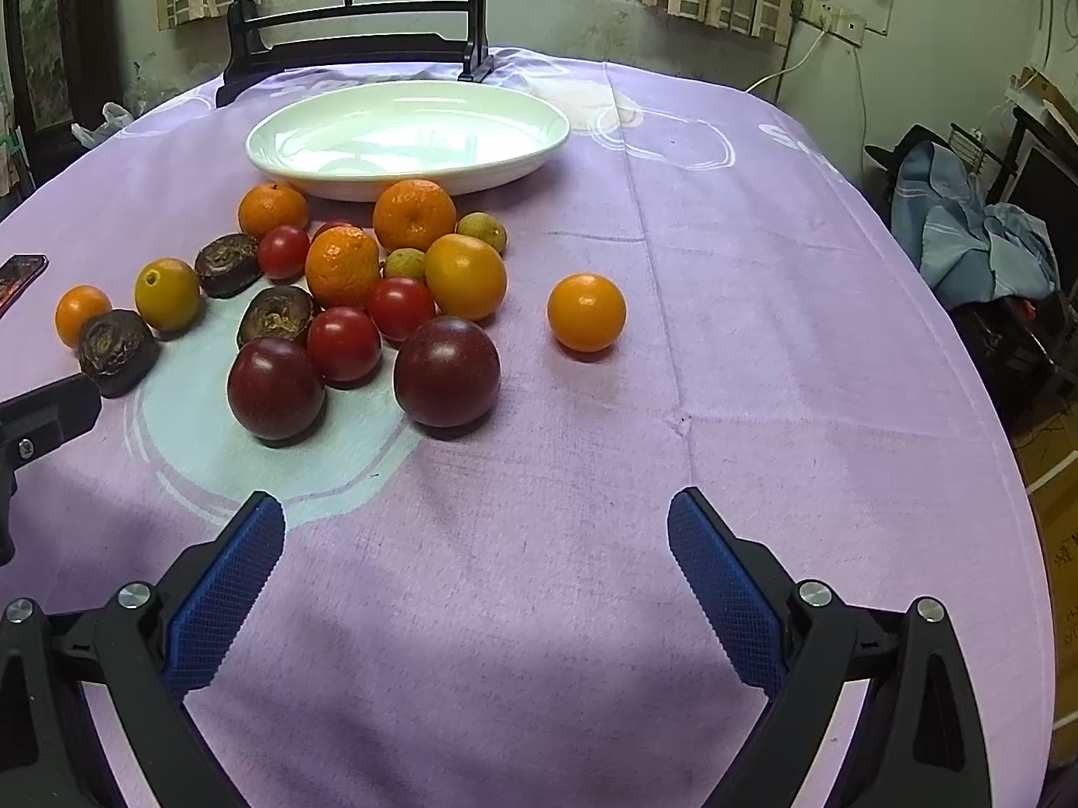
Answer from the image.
In this photo, of the white plate at pixel (x=340, y=144) and the dark brown fruit at pixel (x=447, y=368), the more distant one is the white plate.
For the dark brown fruit at pixel (x=447, y=368), the width is 3.8 centimeters.
The white plate at pixel (x=340, y=144) and the dark brown fruit at pixel (x=447, y=368) are 29.5 centimeters apart.
